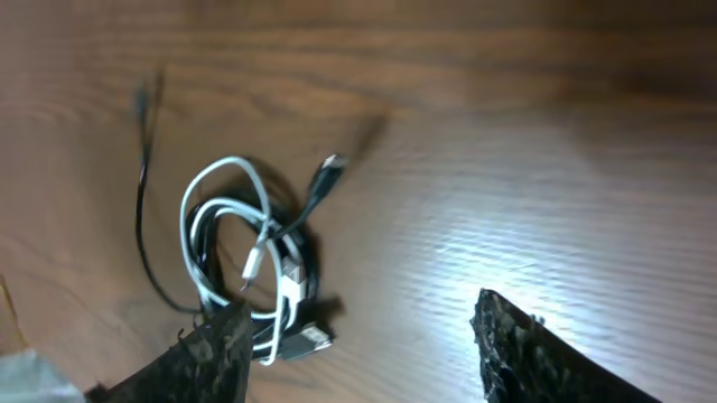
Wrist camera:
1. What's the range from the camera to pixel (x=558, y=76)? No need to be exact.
roughly 13 cm
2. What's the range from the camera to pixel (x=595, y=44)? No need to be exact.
roughly 12 cm
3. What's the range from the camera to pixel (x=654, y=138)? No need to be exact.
roughly 12 cm
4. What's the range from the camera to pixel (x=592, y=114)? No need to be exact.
roughly 13 cm
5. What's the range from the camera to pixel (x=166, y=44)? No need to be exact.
roughly 25 cm
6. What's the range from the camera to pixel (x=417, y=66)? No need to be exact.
roughly 16 cm
